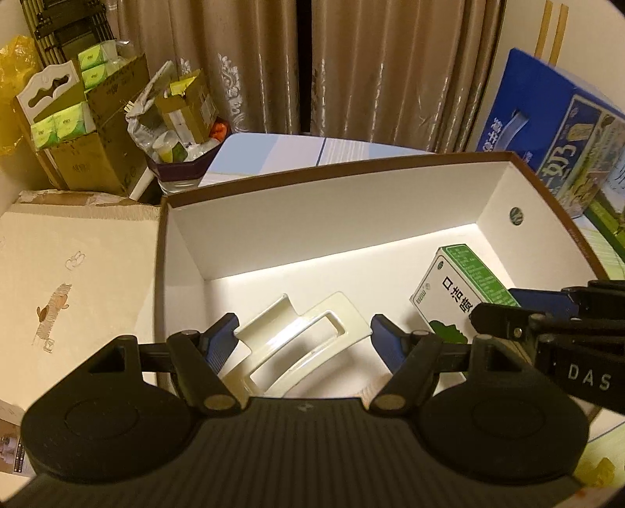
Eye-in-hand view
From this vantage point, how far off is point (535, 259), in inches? about 9.5 inches
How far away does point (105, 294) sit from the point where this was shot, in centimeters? about 57.4 centimeters
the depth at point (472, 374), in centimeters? about 6.5 centimeters
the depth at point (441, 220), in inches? about 12.0 inches
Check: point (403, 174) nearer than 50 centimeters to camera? yep
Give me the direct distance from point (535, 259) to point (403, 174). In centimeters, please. about 18.2 centimeters
